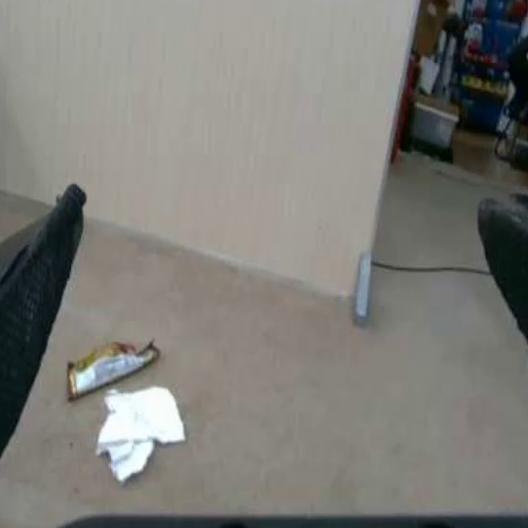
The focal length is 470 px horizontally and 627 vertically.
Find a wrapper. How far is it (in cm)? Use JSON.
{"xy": [109, 365], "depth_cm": 84.4}
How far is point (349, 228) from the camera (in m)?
1.330
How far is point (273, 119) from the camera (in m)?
1.303
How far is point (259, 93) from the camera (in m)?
1.294
